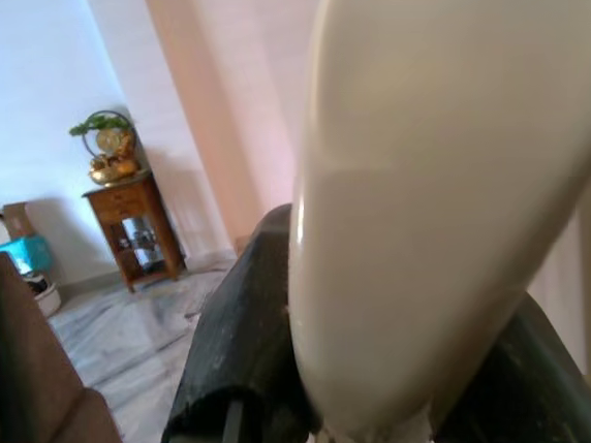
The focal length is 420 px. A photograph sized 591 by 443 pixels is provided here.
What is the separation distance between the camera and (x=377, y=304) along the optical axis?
62 mm

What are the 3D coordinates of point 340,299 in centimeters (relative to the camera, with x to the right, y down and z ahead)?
(0.7, 1.2, 6.4)

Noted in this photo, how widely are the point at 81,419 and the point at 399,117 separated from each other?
1.064 metres

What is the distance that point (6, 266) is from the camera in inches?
33.35

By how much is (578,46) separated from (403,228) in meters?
0.030

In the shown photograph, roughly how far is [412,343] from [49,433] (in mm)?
1001

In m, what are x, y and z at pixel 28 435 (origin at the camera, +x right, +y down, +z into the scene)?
(-0.505, 0.405, 0.798)

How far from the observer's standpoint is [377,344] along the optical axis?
2.55 inches

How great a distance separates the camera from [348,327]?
0.214ft

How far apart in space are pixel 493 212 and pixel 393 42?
1.00 inches

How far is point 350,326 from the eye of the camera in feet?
0.213

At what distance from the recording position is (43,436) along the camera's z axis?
817mm

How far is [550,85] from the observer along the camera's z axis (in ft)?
0.163

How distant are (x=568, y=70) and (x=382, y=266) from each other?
3.3 centimetres

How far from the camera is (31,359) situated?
0.835 m

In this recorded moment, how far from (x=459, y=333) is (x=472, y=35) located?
41mm

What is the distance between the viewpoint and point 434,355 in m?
0.064

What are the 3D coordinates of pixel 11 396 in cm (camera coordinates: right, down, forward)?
(-53.5, 32.9, 79.6)
